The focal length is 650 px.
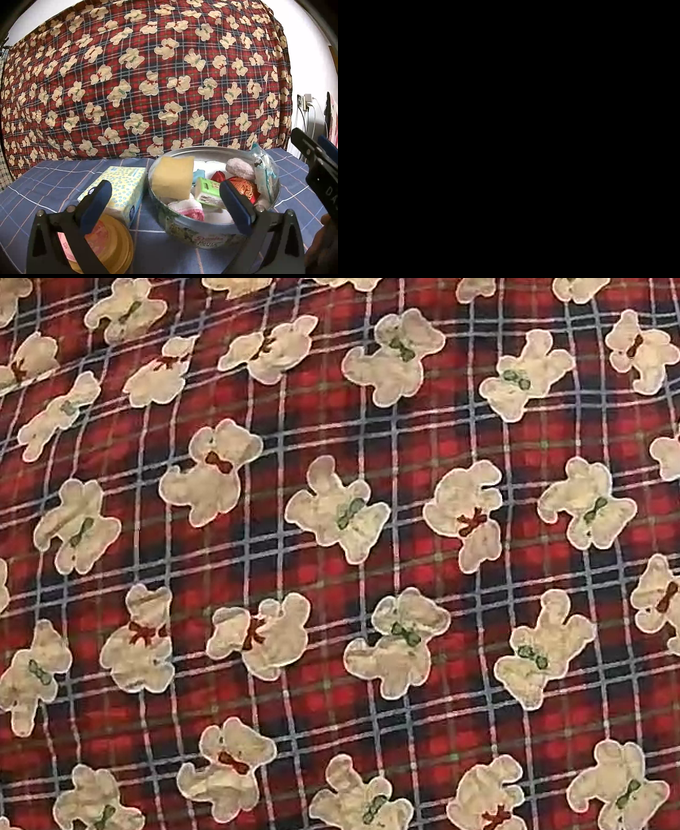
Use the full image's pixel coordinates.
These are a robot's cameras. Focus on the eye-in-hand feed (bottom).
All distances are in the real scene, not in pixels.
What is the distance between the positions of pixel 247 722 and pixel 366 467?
0.653 ft

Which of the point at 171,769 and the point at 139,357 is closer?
the point at 171,769

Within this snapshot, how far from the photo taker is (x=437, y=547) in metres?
0.453

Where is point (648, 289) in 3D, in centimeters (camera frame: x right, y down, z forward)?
(24.9, -24.9, 49.6)

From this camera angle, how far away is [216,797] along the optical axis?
0.434m

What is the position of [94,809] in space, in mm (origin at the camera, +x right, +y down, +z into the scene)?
(-194, 176, 437)

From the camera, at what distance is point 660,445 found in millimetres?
461

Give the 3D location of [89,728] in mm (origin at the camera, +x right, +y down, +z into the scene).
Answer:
(-191, 116, 446)

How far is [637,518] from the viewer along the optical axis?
0.451 m

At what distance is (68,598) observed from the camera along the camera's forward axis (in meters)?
0.459

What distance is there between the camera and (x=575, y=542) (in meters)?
0.456

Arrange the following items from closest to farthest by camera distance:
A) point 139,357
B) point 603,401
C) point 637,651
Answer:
point 637,651
point 603,401
point 139,357

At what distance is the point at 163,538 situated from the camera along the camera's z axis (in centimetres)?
46.2

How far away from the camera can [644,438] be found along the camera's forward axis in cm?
46.5

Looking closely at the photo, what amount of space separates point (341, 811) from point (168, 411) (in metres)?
0.323

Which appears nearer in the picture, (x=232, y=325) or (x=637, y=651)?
(x=637, y=651)

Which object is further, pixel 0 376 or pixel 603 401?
pixel 0 376

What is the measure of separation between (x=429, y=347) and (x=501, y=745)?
304 mm

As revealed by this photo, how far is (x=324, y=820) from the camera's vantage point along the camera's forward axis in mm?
434

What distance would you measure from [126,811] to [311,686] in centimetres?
17.0

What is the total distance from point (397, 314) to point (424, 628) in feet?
0.779

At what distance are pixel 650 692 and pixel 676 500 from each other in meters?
0.152

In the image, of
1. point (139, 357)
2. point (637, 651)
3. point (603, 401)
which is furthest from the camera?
point (139, 357)
